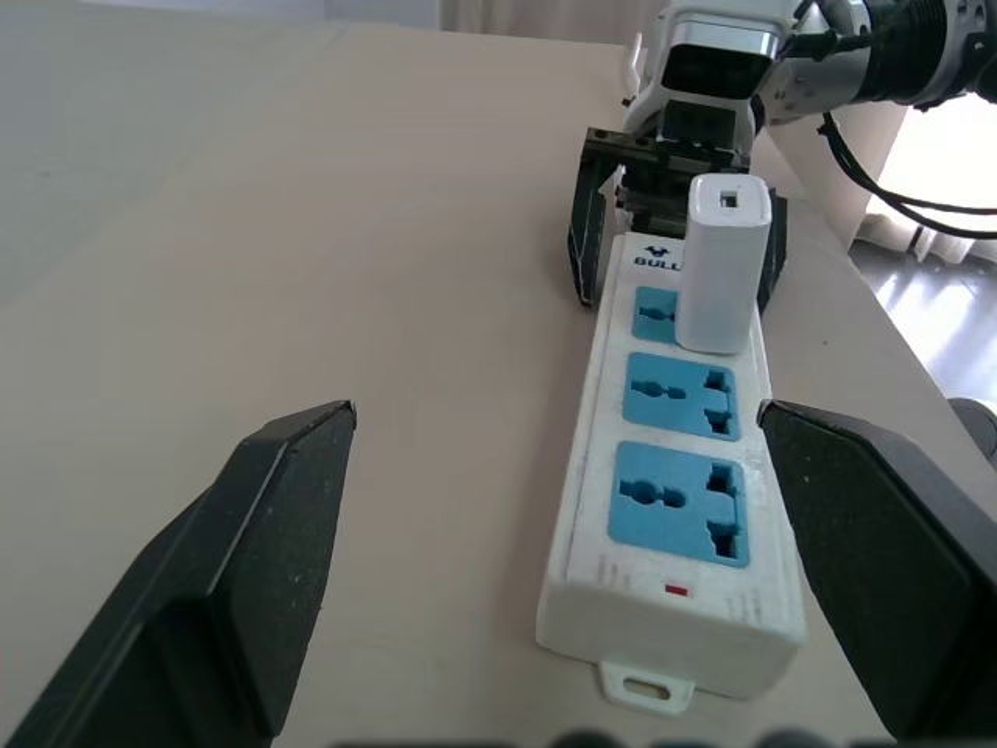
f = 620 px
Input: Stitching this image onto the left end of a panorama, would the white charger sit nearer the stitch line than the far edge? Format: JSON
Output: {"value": "yes"}
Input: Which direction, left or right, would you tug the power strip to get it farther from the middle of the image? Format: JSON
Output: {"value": "right"}
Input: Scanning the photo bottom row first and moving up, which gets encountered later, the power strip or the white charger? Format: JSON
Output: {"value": "the white charger"}
